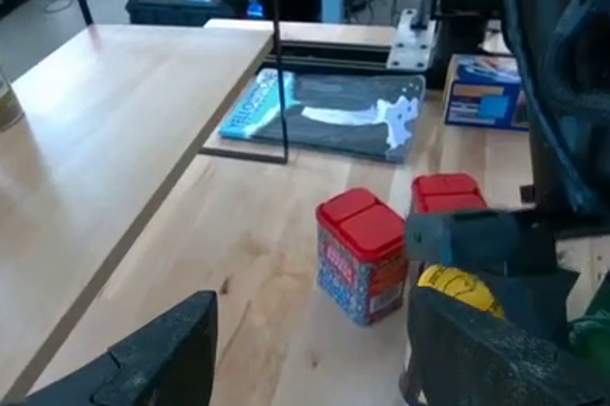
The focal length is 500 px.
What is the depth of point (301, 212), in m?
0.485
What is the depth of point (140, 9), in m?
2.206
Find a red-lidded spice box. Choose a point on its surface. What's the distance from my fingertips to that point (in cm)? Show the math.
Where the fingertips would meet: pixel (308, 310), depth ≈ 11.0 cm
Red-lidded spice box: pixel (362, 267), depth ≈ 33.8 cm
Forward = object depth - fingertip depth = 33.8 - 11.0 = 22.8 cm
Right of the fingertips ≈ 5.8 cm
Down from the fingertips ≈ 1.1 cm
Total distance = √(forward² + right² + down²) = √(22.8² + 5.8² + 1.1²) = 23.6 cm
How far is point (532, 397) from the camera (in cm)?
6.4
